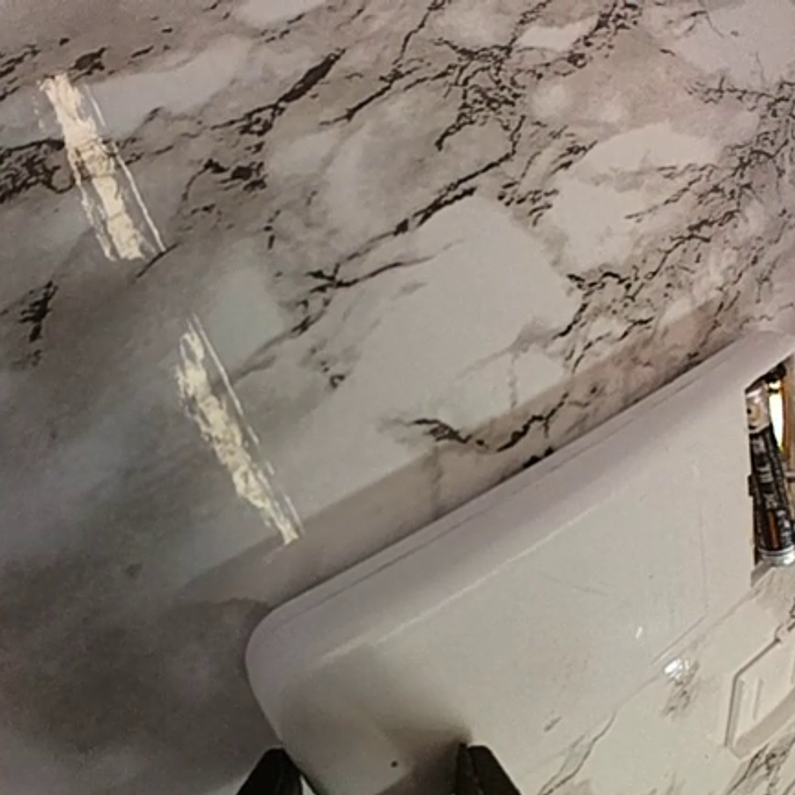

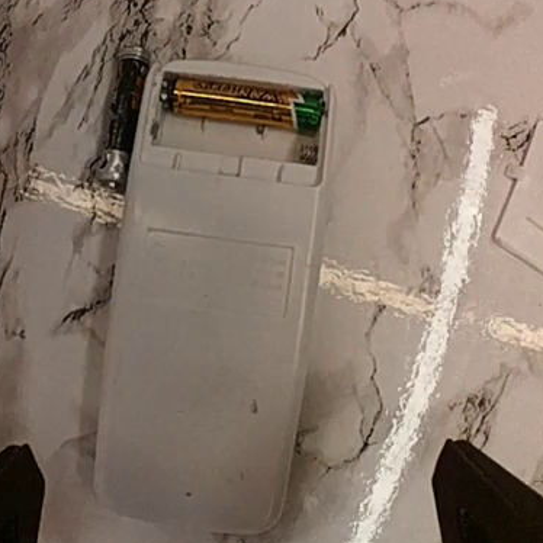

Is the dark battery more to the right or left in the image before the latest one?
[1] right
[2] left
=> [1] right
